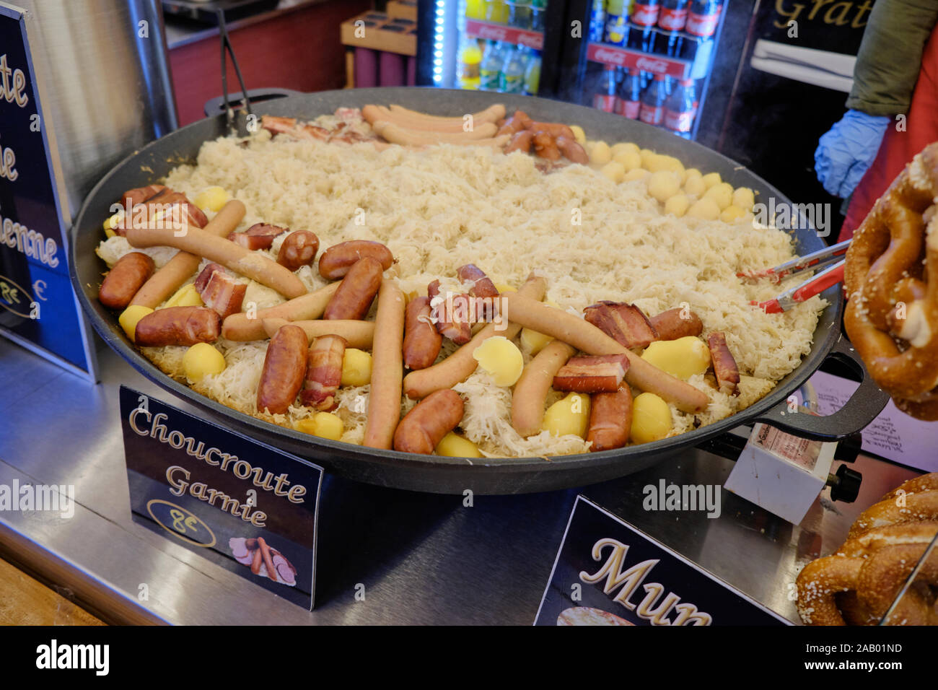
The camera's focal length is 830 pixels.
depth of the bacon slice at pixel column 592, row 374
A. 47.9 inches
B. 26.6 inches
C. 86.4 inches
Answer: B
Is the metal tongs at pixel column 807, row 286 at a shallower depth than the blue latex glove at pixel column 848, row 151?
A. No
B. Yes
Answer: B
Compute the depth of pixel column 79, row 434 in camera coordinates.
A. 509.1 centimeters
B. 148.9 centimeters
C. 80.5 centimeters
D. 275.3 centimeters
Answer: C
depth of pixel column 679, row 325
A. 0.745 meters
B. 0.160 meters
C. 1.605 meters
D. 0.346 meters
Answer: A
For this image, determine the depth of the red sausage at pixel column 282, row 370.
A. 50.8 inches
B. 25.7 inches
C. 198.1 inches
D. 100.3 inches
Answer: B
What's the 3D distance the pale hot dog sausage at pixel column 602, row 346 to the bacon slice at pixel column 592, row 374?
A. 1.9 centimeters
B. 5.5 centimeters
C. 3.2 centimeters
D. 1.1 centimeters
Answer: C
